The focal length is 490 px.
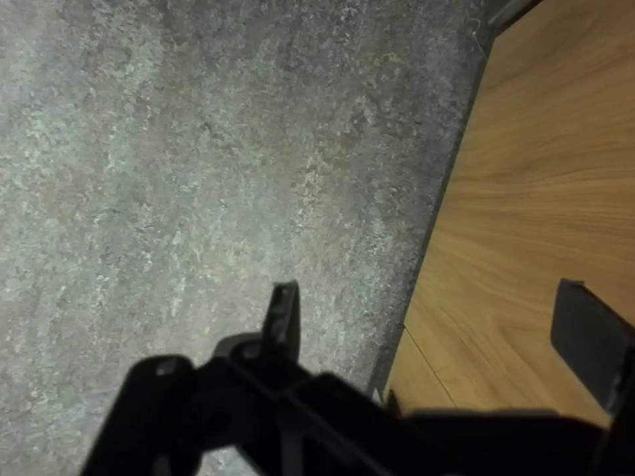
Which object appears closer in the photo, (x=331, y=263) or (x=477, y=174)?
(x=477, y=174)

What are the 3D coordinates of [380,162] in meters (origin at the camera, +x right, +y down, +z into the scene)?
(0.106, -0.127, 0.817)

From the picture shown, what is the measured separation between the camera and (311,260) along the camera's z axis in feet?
2.721

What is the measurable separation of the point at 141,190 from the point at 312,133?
300 millimetres

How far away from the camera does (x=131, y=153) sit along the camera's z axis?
81.5cm

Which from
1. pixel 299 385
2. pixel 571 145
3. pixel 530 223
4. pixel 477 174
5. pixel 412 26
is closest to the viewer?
pixel 299 385

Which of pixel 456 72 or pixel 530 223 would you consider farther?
pixel 456 72

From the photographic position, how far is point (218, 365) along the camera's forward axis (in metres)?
0.119

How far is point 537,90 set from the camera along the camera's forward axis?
0.498 metres

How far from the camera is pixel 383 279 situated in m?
0.833

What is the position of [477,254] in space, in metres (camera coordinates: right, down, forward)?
(0.177, 0.019, 0.532)

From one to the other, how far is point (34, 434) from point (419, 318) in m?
0.699

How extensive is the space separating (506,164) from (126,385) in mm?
499

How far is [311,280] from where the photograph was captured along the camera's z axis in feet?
2.731

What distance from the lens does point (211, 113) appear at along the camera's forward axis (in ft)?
2.654

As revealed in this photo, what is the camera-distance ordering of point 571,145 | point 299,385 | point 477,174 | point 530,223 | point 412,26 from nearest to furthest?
point 299,385
point 571,145
point 530,223
point 477,174
point 412,26

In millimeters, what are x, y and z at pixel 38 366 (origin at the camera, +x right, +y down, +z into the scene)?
(-477, 221, 848)

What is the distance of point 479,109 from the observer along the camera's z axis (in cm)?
67.2

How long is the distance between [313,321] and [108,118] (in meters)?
0.479

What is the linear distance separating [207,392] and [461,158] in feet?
2.095

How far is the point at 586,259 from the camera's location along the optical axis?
0.342 m

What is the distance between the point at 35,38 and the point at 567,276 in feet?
2.803
